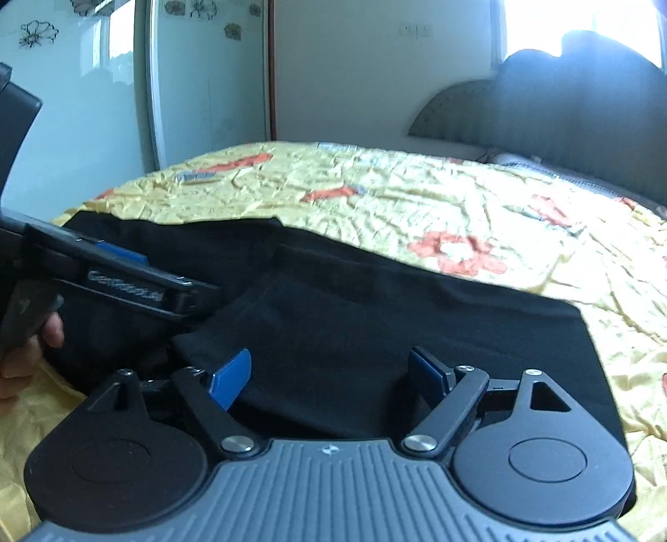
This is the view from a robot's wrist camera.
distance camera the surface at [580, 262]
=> approx. 30.7 centimetres
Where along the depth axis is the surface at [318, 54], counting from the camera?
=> approx. 130.7 centimetres
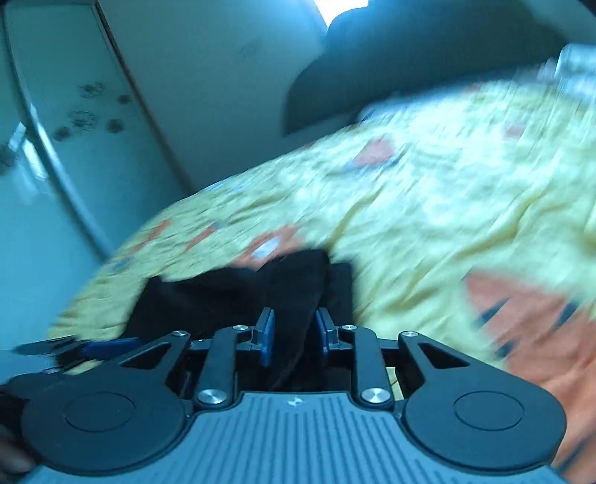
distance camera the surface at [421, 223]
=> approx. 24.6 centimetres
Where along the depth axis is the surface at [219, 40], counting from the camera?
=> approx. 118.9 centimetres
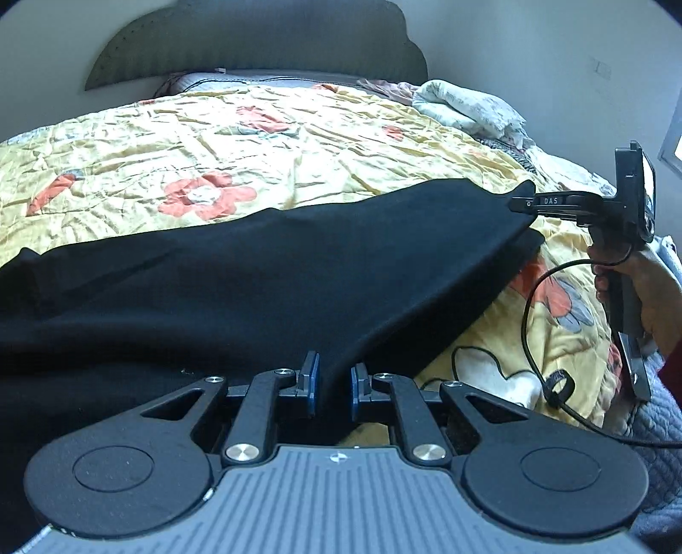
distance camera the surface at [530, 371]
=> approx. 20.1 centimetres
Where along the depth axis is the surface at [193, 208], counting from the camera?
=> approx. 26.9 centimetres
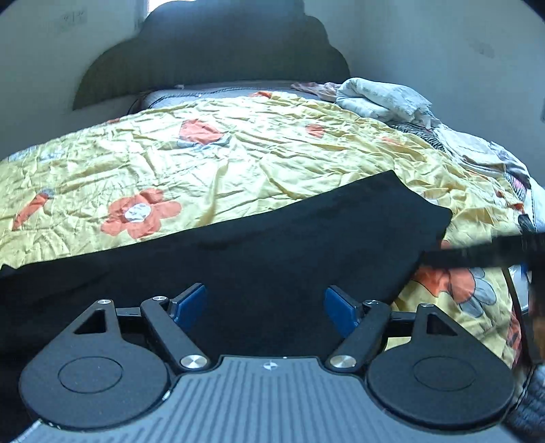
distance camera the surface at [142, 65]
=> approx. 103.4 centimetres
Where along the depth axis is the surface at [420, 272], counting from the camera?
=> approx. 22.8 centimetres
